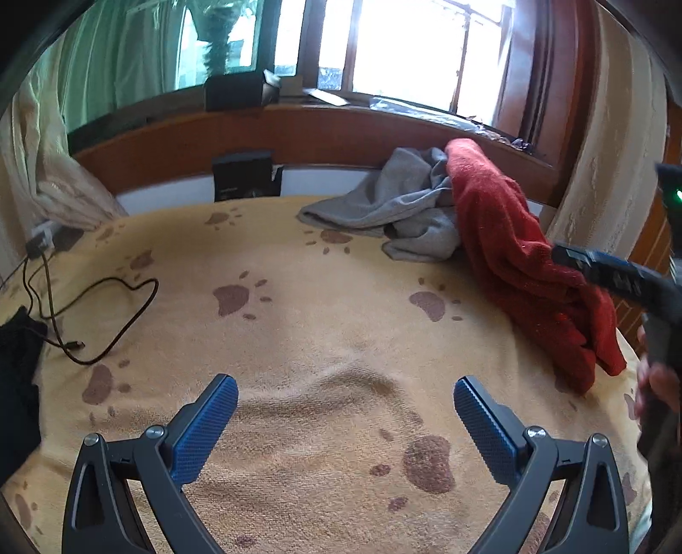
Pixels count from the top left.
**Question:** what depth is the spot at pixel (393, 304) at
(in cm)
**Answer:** 25.1 cm.

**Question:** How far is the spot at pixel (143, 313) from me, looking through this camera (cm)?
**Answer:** 20.4 cm.

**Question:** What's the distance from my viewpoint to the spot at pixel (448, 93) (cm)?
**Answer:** 153.8 cm.

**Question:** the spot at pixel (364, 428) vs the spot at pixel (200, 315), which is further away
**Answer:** The spot at pixel (200, 315).

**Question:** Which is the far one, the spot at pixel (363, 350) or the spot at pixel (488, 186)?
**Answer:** The spot at pixel (488, 186).

